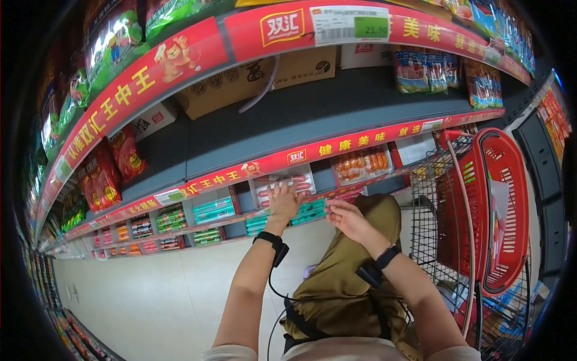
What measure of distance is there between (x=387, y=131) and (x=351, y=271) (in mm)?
334

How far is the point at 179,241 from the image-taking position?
803mm

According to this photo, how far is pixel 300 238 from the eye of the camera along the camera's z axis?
965 mm

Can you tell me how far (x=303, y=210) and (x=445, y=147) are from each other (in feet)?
2.053

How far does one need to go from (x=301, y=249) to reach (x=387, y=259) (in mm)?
687

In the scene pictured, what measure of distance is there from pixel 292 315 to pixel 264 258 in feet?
0.689

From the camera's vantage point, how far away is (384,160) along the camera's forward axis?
0.554 metres

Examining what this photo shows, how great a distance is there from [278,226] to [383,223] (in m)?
0.269

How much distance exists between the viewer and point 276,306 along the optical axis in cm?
84.8

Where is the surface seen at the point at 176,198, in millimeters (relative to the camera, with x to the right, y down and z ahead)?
(-260, 39, 347)

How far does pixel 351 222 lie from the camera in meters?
0.421

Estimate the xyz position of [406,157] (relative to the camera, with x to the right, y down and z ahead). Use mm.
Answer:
(428, -88, 618)

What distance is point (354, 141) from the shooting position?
342mm

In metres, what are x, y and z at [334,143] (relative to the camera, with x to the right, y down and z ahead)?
(0.074, -0.069, 0.337)

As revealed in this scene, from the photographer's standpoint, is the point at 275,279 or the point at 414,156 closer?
the point at 414,156

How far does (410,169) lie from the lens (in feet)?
2.045

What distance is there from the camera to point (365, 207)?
49.6 cm

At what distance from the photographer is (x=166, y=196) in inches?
13.14

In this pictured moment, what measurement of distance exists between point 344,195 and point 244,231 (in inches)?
19.31

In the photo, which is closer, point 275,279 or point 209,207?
point 209,207
